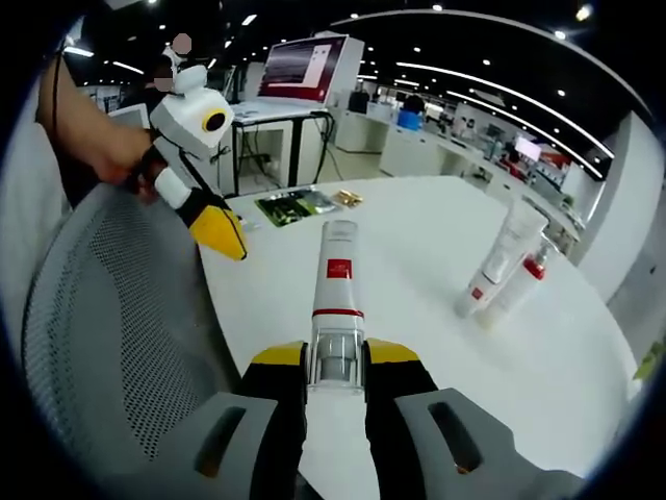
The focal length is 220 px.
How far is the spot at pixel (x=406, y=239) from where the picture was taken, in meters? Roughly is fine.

0.43 m

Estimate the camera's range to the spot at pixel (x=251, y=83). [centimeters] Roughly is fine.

342 cm

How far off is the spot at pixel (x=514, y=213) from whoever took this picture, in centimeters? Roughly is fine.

21 cm

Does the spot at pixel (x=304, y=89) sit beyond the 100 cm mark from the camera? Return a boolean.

False

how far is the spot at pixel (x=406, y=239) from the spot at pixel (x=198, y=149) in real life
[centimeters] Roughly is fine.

39 cm

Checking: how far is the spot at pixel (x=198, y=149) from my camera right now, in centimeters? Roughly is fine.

18 cm

